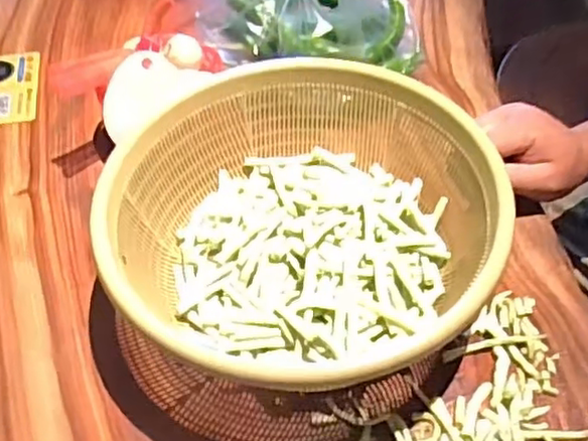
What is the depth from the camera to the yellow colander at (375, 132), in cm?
57.9
